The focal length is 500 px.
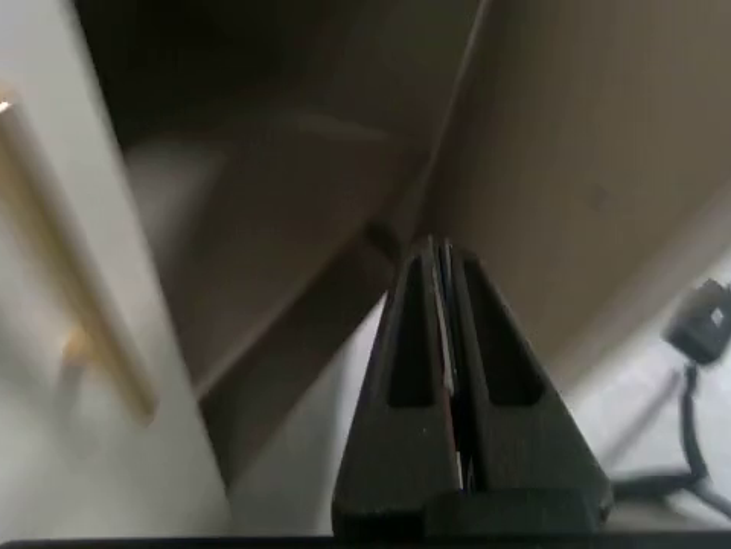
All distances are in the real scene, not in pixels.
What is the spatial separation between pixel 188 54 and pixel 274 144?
169mm

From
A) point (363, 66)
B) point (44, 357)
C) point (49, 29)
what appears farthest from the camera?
point (363, 66)

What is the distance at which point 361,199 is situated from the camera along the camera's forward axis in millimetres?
556

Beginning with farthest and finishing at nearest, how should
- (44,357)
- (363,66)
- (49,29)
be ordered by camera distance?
(363,66) > (44,357) > (49,29)

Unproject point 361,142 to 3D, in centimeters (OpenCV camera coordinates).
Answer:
(-0.3, -15.8, 60.3)

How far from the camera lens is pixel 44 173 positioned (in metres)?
0.174

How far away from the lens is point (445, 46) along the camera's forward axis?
0.503 meters

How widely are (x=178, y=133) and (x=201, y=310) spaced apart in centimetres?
21.7

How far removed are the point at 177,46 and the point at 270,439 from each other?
0.506m

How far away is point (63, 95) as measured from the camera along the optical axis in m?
0.171

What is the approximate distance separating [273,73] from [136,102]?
0.543 feet

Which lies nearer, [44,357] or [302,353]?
[44,357]

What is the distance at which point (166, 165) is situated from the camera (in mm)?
517

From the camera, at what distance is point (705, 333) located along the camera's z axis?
0.867 metres

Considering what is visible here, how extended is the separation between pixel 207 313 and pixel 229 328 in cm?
2.3

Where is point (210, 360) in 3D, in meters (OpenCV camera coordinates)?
(-0.126, 0.071, 0.418)

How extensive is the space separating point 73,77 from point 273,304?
11.95 inches

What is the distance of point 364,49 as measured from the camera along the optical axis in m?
0.554

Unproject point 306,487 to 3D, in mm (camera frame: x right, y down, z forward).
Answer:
(-77, 286, 669)

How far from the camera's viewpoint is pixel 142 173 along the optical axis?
1.656 feet

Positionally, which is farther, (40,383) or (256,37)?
(256,37)

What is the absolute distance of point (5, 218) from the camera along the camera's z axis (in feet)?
0.550

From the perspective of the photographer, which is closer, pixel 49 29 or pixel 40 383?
pixel 49 29
